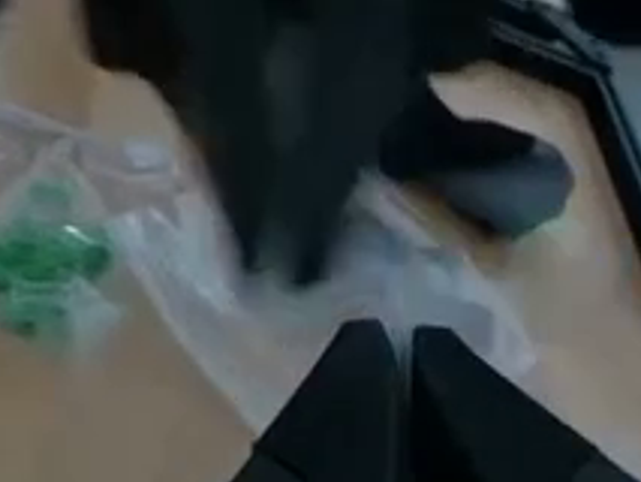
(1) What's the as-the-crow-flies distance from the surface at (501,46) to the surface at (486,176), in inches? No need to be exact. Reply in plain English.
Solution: The surface at (501,46) and the surface at (486,176) are 7in apart.
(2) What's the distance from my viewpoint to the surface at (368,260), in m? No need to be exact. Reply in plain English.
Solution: In this image, the depth of the surface at (368,260) is roughly 0.46m.
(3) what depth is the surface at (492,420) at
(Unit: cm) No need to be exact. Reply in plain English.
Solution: The surface at (492,420) is at a depth of 8cm.
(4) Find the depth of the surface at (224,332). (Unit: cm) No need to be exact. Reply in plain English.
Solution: The surface at (224,332) has a depth from the camera of 41cm.
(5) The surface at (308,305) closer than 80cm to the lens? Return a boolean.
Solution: True
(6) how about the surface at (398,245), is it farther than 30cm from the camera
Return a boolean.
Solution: True
